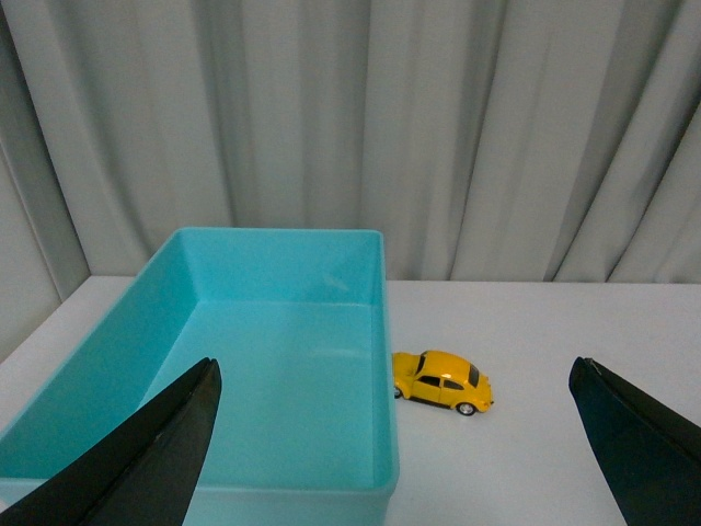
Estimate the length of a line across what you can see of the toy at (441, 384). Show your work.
Real size ≈ 4.9 cm
Opposite edges: (436, 404), (449, 353)
Size in the image = √((449 − 436)² + (404 − 353)²) = 53 px
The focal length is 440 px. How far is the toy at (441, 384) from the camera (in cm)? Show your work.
Depth = focal length × real size ÷ size in the image = 440 × 4.9 ÷ 53 = 40.7 cm
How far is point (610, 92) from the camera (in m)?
0.469
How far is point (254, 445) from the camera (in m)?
0.376
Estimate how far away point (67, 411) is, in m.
0.310
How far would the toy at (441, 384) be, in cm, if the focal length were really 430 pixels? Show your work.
Depth = focal length × real size ÷ size in the image = 430 × 4.9 ÷ 53 = 39.8 cm
